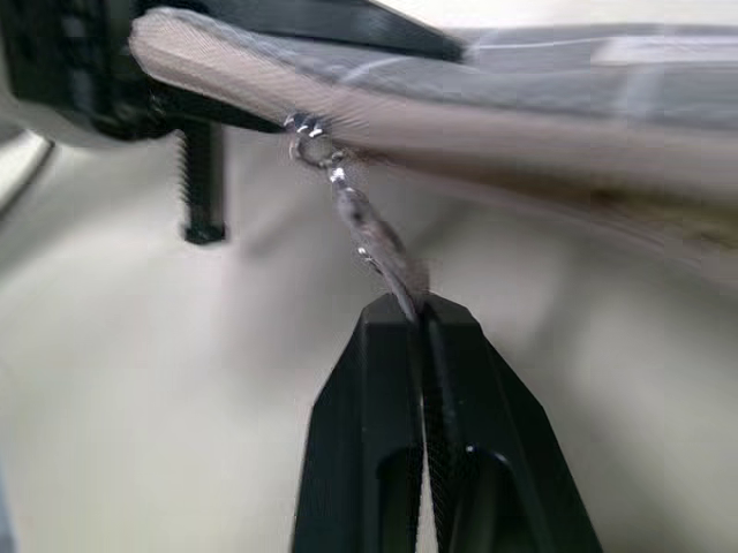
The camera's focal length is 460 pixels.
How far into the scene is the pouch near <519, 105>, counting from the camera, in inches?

2.6 in

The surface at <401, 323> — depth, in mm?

76 mm

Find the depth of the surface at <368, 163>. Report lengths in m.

0.077 m

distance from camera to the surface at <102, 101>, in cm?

10.7 cm

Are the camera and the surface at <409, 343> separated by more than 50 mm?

yes

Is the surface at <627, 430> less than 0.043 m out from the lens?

no

